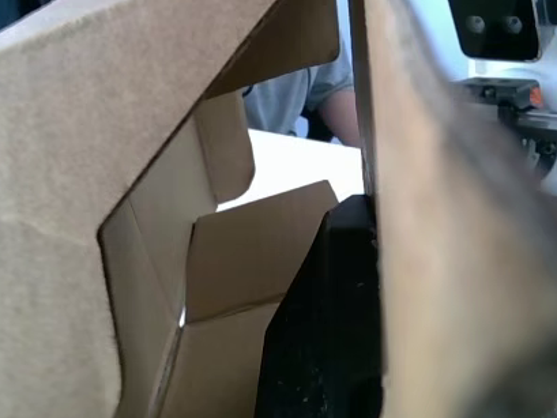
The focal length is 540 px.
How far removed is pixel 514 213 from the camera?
0.054 metres

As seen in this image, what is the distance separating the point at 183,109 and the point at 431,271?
0.032 m

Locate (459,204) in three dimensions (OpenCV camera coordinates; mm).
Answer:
(19, 0, 56)

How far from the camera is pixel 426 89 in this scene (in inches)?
2.38

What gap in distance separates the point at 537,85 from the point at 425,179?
0.792ft

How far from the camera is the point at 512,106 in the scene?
0.258 m

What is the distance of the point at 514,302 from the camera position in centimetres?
5.1

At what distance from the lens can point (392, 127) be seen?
0.213 feet

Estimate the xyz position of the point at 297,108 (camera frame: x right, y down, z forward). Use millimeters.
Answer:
(36, -190, 999)

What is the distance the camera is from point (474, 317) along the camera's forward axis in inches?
2.10

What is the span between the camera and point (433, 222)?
5.8 cm

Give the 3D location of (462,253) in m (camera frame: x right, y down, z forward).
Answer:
(0.019, 0.005, 0.055)

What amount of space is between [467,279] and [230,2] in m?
0.038

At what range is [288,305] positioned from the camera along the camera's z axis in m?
0.077

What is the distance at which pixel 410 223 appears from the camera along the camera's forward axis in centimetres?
6.2

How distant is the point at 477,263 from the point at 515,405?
1.5 centimetres
